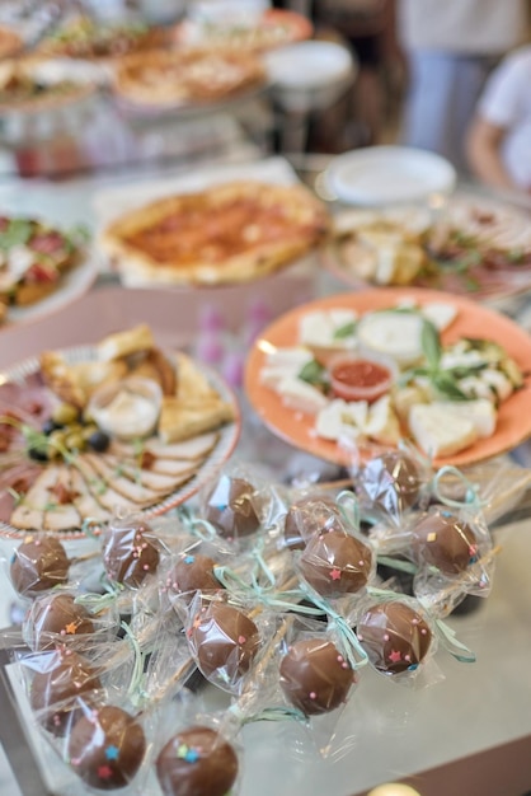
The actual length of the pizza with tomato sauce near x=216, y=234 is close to 0.30 m.
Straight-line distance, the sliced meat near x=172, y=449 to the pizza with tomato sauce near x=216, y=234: 0.48 m.
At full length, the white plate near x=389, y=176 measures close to 0.19 m.
